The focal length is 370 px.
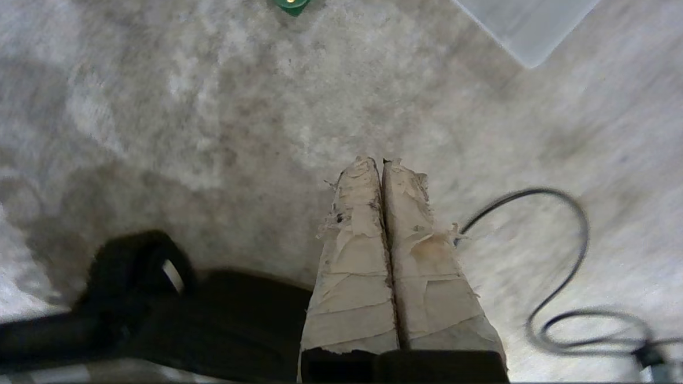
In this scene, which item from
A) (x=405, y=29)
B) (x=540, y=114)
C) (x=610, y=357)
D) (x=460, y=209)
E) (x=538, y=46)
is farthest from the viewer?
(x=610, y=357)

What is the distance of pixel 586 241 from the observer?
567 mm

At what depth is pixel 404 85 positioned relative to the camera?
0.45 m

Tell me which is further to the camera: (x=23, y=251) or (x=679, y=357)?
(x=679, y=357)

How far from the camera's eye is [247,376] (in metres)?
0.36

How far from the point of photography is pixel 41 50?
17.07 inches

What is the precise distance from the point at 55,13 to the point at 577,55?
0.59m

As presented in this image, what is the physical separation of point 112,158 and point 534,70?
0.55 m

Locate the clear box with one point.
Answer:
[525,19]

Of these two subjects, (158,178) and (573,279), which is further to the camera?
(573,279)

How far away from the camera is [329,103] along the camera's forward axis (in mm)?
461

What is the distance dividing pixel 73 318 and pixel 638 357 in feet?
3.05

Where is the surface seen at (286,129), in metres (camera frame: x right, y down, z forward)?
(-0.070, -0.079, 0.478)

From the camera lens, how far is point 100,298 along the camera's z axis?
0.43 meters

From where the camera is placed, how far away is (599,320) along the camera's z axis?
655 mm

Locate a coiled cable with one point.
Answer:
(559,285)

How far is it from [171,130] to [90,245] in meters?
0.25

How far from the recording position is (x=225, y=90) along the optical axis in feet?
1.49

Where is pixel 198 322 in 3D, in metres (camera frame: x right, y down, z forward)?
(-0.145, 0.133, 0.379)
